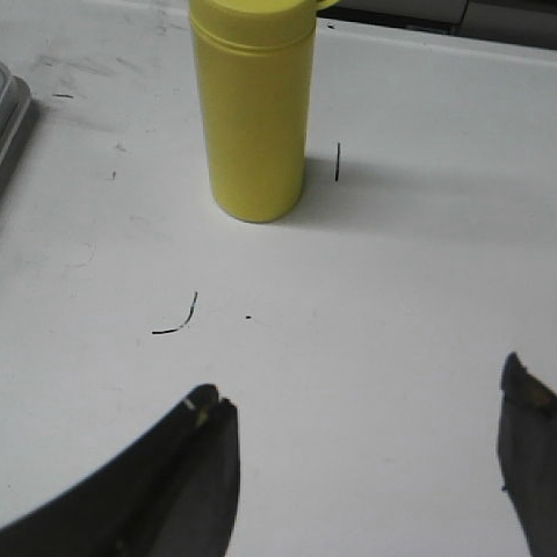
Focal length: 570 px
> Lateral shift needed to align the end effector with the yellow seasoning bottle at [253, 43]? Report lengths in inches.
Seen from the wrist camera, the yellow seasoning bottle at [253, 43] is offset from the fingertips by 2.0in to the left.
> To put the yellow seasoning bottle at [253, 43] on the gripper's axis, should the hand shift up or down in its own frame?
For pointing at the yellow seasoning bottle at [253, 43], the required vertical shift in the gripper's frame is up.
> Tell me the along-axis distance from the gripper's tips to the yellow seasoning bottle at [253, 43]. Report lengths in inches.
The forward offset of the yellow seasoning bottle at [253, 43] from the gripper's fingertips along the tool axis is 7.5in.
